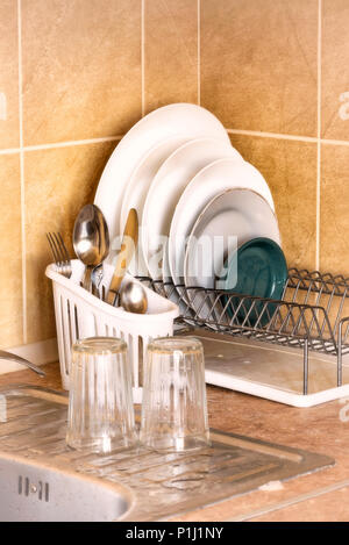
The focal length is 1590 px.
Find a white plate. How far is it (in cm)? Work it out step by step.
Location: (142, 144)
Edge pixels: (94, 202), (199, 106)
Span in the image = √((199 − 94)² + (202 − 106)²) = 142 px
Physical span ≈ 19.5 cm
Distance = focal length × physical span / span in the image = 1590 × 19.5 / 142 = 218.3 cm
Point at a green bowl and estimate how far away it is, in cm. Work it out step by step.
Location: (254, 279)
Edge pixels: (242, 320), (266, 238)
Span in the image = √((266 − 242)² + (320 − 238)²) = 85 px
Physical span ≈ 11.6 cm
Distance = focal length × physical span / span in the image = 1590 × 11.6 / 85 = 217.0 cm
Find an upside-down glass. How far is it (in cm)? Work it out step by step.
Location: (100, 396)
Edge pixels: (99, 337), (101, 452)
Span in the image = √((101 − 99)² + (452 − 337)²) = 115 px
Physical span ≈ 13.0 cm
Distance = focal length × physical span / span in the image = 1590 × 13.0 / 115 = 179.7 cm
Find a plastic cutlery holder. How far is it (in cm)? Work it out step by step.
Location: (106, 320)
Edge pixels: (54, 300), (171, 334)
Span in the image = √((171 − 54)² + (334 − 300)²) = 122 px
Physical span ≈ 15.4 cm
Distance = focal length × physical span / span in the image = 1590 × 15.4 / 122 = 200.7 cm
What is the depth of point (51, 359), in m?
2.182
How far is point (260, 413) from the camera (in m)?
1.959
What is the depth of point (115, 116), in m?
2.226
